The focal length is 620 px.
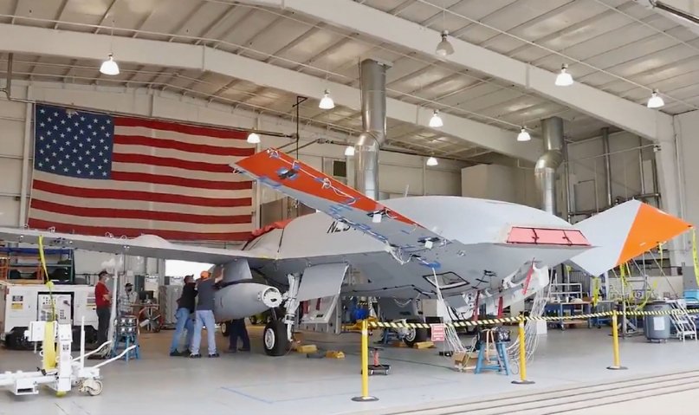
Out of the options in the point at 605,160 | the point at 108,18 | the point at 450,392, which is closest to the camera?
the point at 450,392

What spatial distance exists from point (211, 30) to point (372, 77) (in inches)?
157

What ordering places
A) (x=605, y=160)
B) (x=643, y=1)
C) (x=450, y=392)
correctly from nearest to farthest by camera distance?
(x=450, y=392), (x=643, y=1), (x=605, y=160)

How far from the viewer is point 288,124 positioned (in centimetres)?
2202

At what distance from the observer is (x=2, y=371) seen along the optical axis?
8.51m

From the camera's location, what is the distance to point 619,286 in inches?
719

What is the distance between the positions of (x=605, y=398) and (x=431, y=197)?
3432mm

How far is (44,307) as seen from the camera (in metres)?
12.0

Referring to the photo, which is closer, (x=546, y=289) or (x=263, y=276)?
(x=546, y=289)

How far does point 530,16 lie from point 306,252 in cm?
719

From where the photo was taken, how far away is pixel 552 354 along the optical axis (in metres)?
10.1

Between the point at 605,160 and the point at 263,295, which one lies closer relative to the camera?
the point at 263,295

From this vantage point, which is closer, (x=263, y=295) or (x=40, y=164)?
(x=263, y=295)

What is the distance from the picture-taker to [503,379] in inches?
292

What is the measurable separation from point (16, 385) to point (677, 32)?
14.1 meters

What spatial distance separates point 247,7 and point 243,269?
20.1ft

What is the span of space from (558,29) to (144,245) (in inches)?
385

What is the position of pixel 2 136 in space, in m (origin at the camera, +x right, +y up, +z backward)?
(-9.87, 2.02, -17.50)

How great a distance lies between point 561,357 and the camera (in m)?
9.72

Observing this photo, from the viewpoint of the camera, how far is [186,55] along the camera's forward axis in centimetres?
1498

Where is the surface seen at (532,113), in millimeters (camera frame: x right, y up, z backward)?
(5766, 2951, -19438)

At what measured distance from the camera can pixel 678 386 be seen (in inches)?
288

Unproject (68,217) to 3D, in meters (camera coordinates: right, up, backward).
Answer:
(-7.79, -0.29, -17.09)
